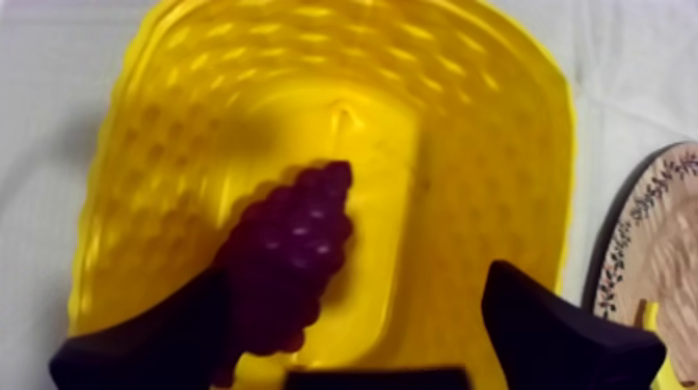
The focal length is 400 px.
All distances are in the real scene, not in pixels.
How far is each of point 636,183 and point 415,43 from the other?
22.2 cm

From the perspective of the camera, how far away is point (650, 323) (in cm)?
25.1

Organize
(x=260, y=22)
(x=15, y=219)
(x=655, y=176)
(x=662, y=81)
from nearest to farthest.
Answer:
(x=260, y=22)
(x=15, y=219)
(x=655, y=176)
(x=662, y=81)

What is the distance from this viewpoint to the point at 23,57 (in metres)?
0.24

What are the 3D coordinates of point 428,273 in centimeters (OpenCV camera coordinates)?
(5.0, 4.7, 24.4)

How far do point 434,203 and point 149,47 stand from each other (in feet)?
0.62

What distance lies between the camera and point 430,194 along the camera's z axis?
25.5cm

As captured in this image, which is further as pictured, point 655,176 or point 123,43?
point 655,176

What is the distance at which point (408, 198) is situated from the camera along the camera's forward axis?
0.842 ft

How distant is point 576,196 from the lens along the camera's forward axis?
27.0cm

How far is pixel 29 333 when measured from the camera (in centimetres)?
22.0

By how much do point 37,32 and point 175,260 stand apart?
0.24 meters

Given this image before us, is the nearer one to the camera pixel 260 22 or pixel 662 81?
pixel 260 22

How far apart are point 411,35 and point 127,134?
0.14m

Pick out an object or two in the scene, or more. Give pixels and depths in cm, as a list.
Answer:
- yellow basket (489, 156): 20.7 cm

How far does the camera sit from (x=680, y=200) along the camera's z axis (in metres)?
0.28

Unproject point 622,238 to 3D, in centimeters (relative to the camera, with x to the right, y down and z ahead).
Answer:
(21.3, 3.1, 25.9)

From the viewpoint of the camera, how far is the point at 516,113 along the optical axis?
185mm
